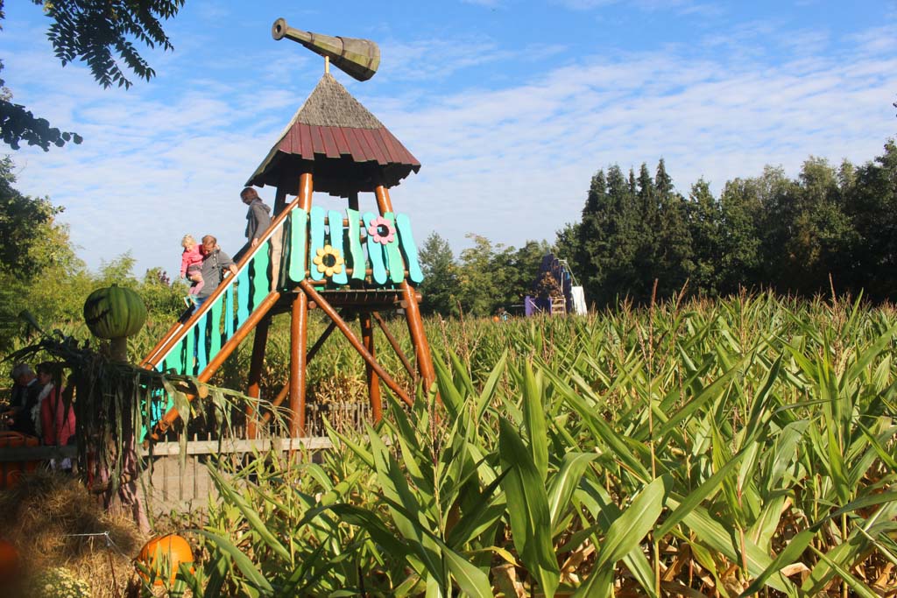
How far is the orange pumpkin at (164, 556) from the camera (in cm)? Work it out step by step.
Endpoints: (136, 559), (194, 559)
Actual size ~ 27.8 cm
Size in pixels = 194 - 136 = 58 px
Focal length ~ 730 px
Depth = focal length * actual size / size in pixels = 730 * 27.8 / 58 = 349.9 cm
